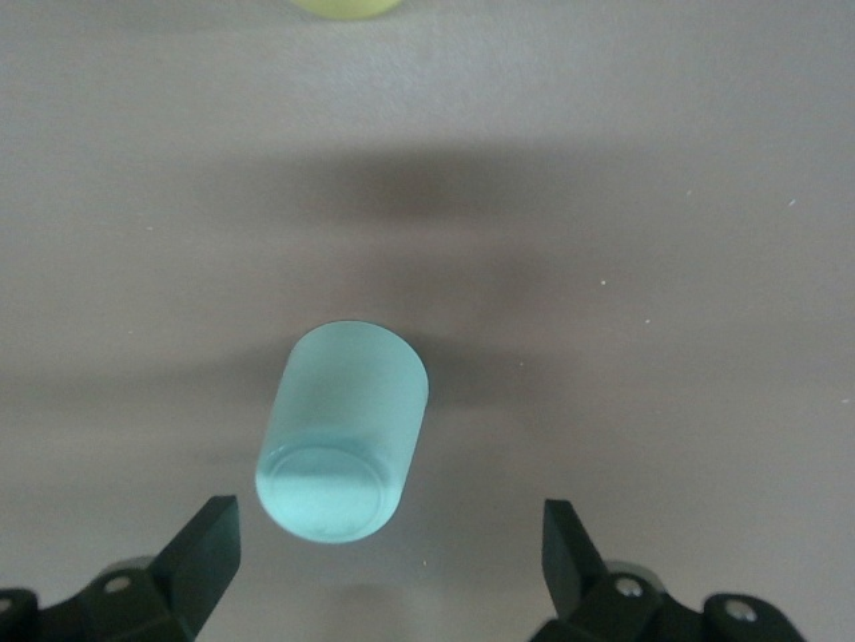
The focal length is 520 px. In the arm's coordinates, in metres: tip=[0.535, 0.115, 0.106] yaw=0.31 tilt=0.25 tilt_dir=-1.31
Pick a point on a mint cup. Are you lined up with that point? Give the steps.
Mint cup: at (344, 423)
Where the gripper would land: (405, 414)
Offset right in the image ≈ -0.021 m
Offset up in the image ≈ 0.009 m
Image right, in the arm's axes = (cos(yaw), sin(yaw)) = (cos(0.31), sin(0.31)) = (0.952, 0.305)
Image up, in the arm's axes = (-sin(yaw), cos(yaw)) = (-0.305, 0.952)
Move = offset right × image right + offset up × image up = -0.021 × (0.952, 0.305) + 0.009 × (-0.305, 0.952) = (-0.023, 0.002) m
Goal = tip + move = (0.535, 0.115) + (-0.023, 0.002) = (0.512, 0.117) m
Distance to move = √((-0.023)² + 0.002²) = 0.023 m
Lined up (within 0.02 m)? 0.023 ≥ 0.02, so no
